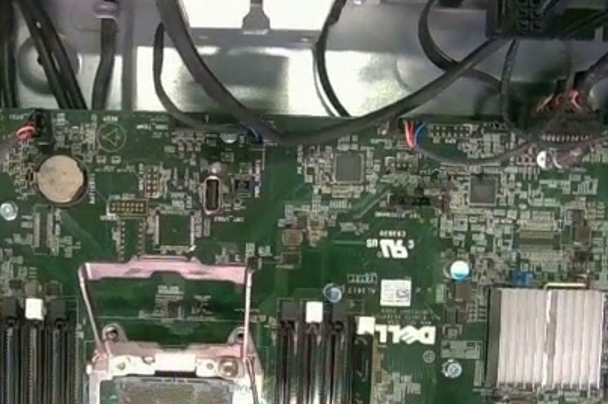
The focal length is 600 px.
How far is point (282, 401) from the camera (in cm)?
26.2
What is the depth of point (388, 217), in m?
0.259
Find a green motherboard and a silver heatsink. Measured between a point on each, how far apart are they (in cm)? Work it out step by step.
Green motherboard: at (356, 225), depth: about 25.9 cm
Silver heatsink: at (545, 330), depth: about 25.0 cm
Gap in the image plane: about 9.0 cm
Depth gap = 25.9 - 25.0 = 0.9 cm
Straight-line distance = sqrt(gap in the image plane^2 + depth gap^2) = sqrt(9.0^2 + 0.9^2) = 9.0 cm
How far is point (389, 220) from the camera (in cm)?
25.9
